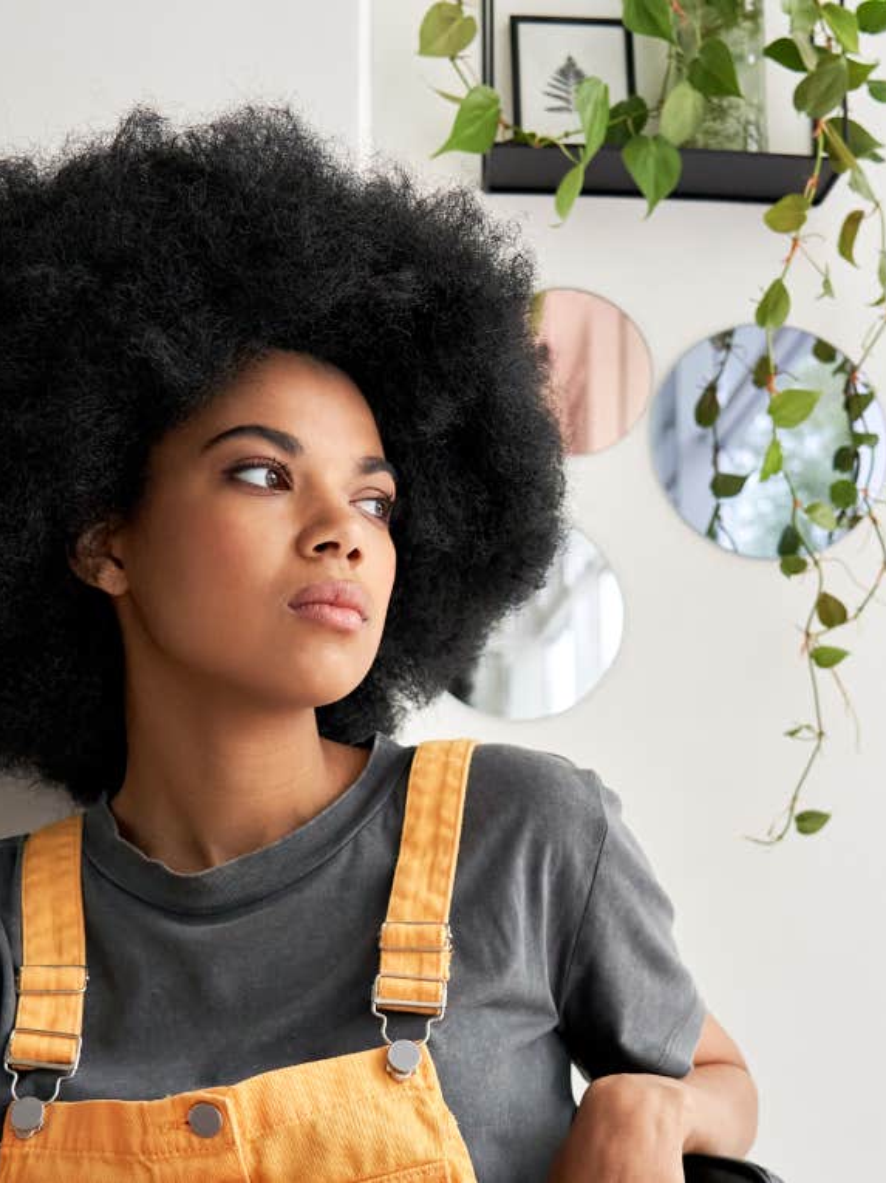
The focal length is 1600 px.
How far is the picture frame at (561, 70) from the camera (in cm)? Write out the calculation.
Edges: (510, 75), (634, 76)
Physical span ≈ 14.9 cm
Span in pixels = √((634 - 510)² + (76 - 75)²) = 124 px
Distance from the camera = focal length · physical span / span in pixels = 1600 · 14.9 / 124 = 192.3 cm
